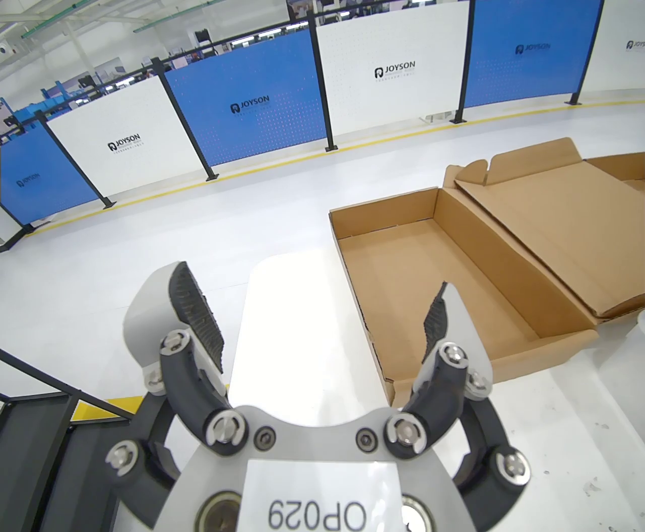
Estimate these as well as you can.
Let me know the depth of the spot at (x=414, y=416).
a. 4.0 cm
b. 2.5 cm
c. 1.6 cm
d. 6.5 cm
d
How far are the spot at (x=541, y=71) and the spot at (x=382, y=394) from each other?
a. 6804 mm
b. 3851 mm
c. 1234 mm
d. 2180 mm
b
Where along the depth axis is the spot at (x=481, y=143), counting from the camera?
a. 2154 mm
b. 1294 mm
a
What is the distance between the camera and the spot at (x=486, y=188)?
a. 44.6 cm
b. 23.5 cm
a
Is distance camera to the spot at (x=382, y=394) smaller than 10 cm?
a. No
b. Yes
a
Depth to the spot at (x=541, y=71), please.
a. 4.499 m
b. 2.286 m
b
